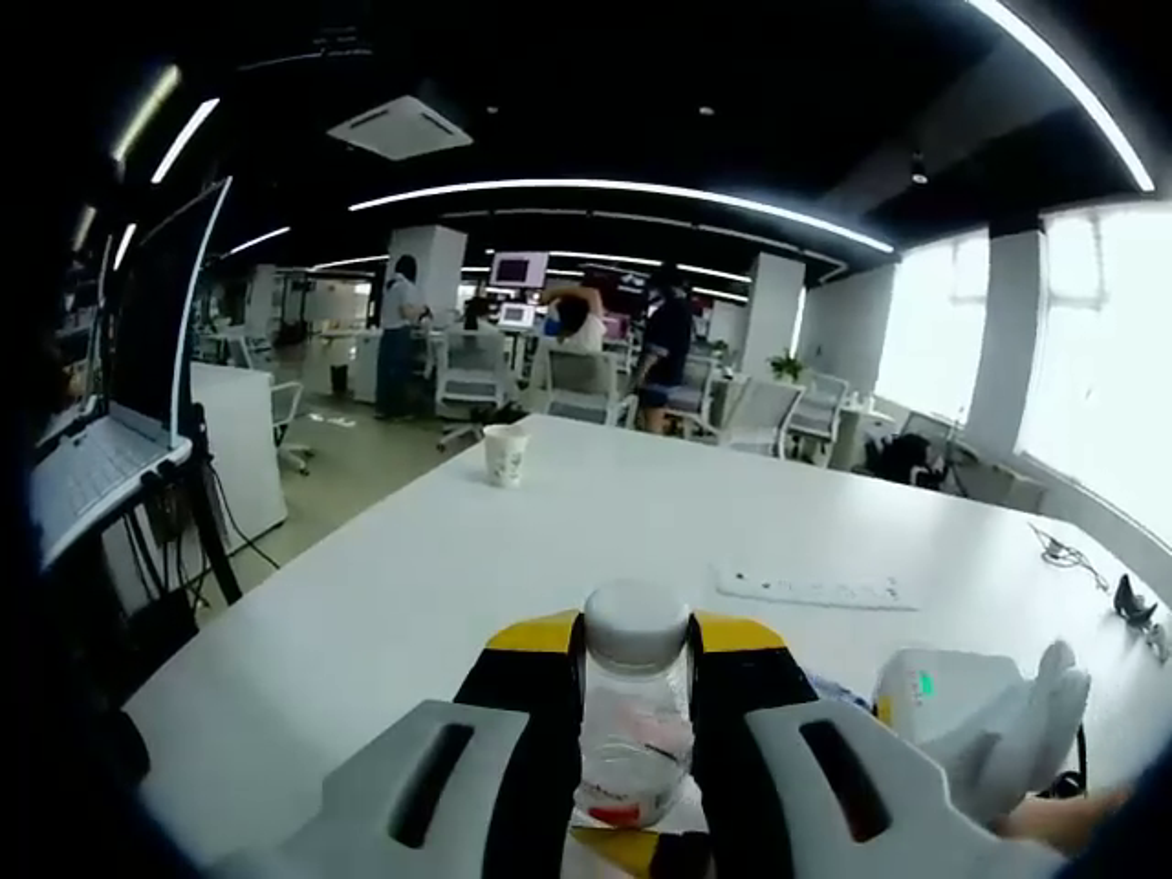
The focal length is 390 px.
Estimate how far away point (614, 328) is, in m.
3.180
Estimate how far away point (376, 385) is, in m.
2.965
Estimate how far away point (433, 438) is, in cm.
278.3
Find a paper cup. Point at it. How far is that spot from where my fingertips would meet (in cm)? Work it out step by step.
Where the fingertips would meet: at (614, 599), depth ≈ 12.4 cm
Paper cup: at (506, 440), depth ≈ 55.2 cm
Ahead = object depth - fingertip depth = 55.2 - 12.4 = 42.8 cm
Right of the fingertips ≈ -16.8 cm
Down from the fingertips ≈ -6.5 cm
Straight-line distance = √(ahead² + right² + down²) = √(42.8² + (-16.8)² + (-6.5)²) = 46.4 cm
